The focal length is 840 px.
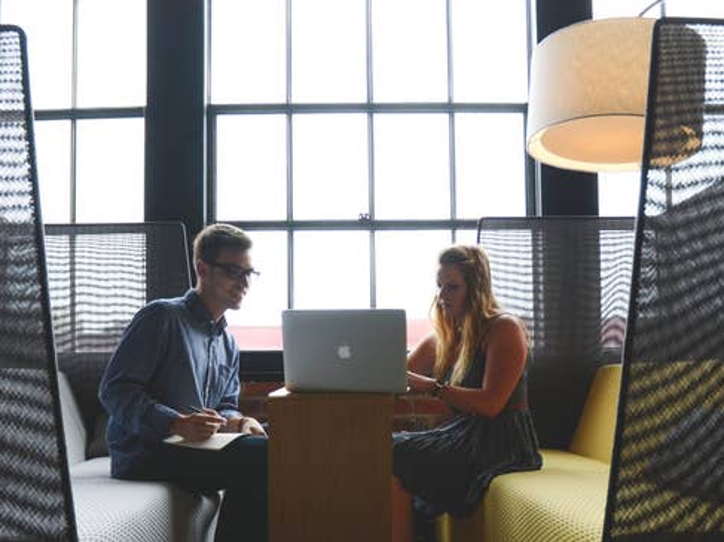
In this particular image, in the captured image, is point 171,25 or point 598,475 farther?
point 171,25

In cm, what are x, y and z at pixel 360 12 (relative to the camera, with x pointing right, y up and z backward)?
(-1, 106, -345)

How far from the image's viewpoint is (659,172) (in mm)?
1100

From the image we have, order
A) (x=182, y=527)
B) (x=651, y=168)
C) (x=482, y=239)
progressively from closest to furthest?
(x=651, y=168) < (x=182, y=527) < (x=482, y=239)

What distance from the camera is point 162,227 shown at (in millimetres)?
2885

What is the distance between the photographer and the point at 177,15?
3.39 m

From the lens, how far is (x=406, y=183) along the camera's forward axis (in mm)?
3414

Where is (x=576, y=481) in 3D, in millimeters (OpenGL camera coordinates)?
(536, -529, -2115)

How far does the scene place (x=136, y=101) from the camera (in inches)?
136

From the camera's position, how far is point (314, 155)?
3.43 m

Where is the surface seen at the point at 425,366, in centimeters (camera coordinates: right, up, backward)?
(22, -32, -286)

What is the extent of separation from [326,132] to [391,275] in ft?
2.11

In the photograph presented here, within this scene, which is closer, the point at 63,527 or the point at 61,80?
the point at 63,527

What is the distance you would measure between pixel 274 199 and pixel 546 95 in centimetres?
148

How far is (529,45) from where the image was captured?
11.3ft

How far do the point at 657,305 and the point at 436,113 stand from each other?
7.98 feet

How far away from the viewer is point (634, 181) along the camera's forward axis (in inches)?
138

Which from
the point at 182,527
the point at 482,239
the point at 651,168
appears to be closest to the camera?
the point at 651,168

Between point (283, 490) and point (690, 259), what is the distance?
1.31m

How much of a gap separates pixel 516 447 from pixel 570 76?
1040 mm

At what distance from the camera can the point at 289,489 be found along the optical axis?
2.10 metres

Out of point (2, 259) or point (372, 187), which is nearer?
point (2, 259)

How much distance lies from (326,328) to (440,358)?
71 cm
